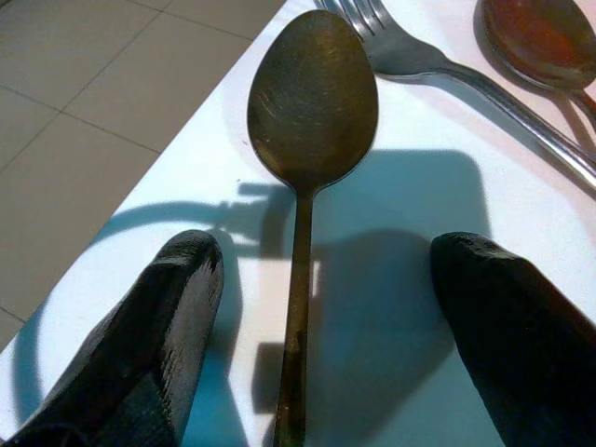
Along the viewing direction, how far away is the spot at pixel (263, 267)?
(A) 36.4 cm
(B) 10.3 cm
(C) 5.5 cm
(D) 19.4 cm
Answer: B
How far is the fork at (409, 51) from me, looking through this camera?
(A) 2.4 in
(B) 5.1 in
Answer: B
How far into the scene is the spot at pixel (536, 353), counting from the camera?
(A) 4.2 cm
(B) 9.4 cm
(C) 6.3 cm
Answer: C
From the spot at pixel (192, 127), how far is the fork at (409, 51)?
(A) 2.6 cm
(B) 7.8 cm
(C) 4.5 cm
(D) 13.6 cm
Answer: B
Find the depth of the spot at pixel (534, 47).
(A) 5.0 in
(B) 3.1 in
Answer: A
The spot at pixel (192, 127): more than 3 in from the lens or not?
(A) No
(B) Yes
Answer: B
